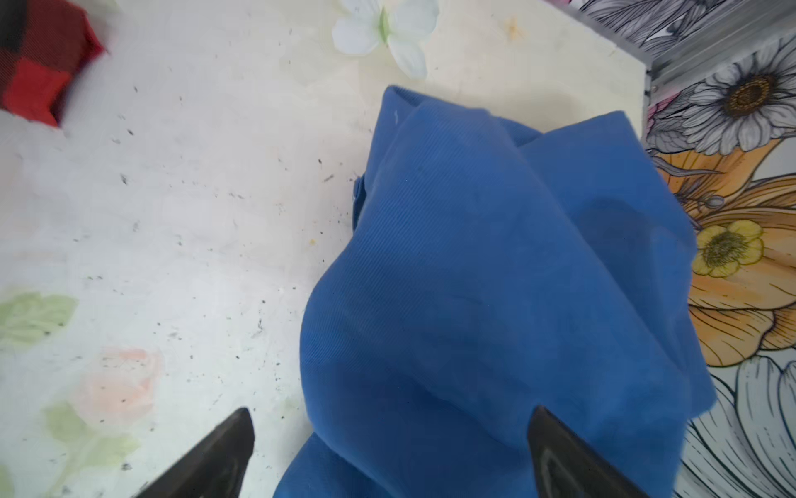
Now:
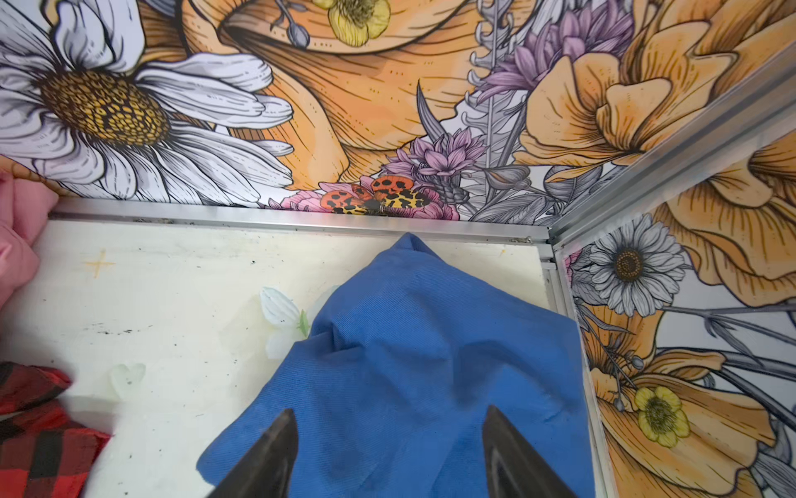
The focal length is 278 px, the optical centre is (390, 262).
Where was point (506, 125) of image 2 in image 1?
out of view
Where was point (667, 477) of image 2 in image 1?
[707, 303]
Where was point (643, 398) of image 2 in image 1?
[707, 236]
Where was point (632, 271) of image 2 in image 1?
[753, 102]
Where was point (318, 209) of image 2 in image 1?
out of view
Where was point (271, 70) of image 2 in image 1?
out of view
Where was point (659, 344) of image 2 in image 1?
[758, 176]
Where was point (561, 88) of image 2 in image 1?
out of view
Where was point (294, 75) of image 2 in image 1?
out of view
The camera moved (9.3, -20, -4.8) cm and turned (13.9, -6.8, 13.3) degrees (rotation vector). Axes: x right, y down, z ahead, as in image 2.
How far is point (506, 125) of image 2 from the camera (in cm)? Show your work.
In image 1: out of view, so can't triangulate
Depth ≈ 27.9 cm
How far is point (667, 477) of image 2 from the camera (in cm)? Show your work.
In image 1: (707, 303)
Lens distortion: small, but non-square pixels can throw off triangulation
Depth ≈ 31.2 cm
